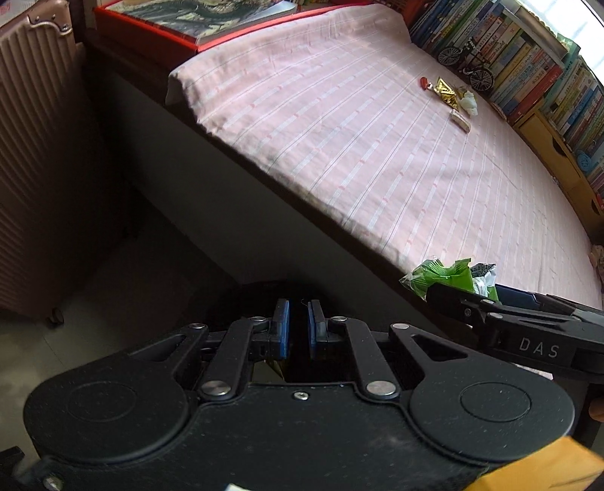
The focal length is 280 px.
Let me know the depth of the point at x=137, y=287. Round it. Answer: 75 cm
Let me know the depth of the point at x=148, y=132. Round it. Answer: 47 cm
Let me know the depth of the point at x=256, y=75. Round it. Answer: 29 cm
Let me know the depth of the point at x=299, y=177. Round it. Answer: 26 cm
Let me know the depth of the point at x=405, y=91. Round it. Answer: 39 cm
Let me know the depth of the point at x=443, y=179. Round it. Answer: 32 cm
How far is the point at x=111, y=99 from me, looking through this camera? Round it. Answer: 41 cm
